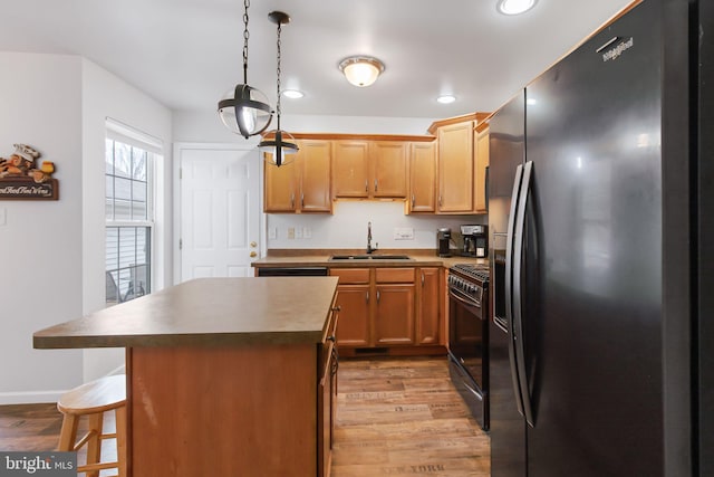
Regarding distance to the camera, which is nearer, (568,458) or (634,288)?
(634,288)

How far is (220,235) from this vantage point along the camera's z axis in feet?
11.7

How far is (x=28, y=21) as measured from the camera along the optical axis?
6.42 ft

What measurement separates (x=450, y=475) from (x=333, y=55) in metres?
2.63

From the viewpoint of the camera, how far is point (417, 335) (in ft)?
10.2

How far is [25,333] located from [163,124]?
211 centimetres

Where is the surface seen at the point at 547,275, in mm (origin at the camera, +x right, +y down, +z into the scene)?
(604, 117, 1042)

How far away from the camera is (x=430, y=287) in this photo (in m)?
3.11

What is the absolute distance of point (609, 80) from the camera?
81 centimetres

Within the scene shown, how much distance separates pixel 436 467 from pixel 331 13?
2510mm

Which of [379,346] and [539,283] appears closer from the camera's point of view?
[539,283]

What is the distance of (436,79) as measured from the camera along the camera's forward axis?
8.80ft

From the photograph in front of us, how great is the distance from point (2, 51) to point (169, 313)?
2.63 meters

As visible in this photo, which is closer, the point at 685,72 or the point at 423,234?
the point at 685,72

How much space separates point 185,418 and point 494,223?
1.39m

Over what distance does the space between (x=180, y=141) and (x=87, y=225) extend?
56.5 inches

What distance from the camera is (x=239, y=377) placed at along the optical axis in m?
1.02

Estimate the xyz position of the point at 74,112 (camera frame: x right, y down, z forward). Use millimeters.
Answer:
(-2016, -899, 2338)

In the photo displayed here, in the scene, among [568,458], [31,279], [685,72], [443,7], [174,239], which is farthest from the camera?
[174,239]

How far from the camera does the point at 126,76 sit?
8.77 feet

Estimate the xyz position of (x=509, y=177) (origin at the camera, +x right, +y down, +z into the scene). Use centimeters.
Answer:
(62, -25, 133)

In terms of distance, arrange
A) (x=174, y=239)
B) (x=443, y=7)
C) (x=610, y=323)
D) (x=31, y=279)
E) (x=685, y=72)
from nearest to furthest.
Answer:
(x=685, y=72)
(x=610, y=323)
(x=443, y=7)
(x=31, y=279)
(x=174, y=239)

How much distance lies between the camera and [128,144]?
2924 millimetres
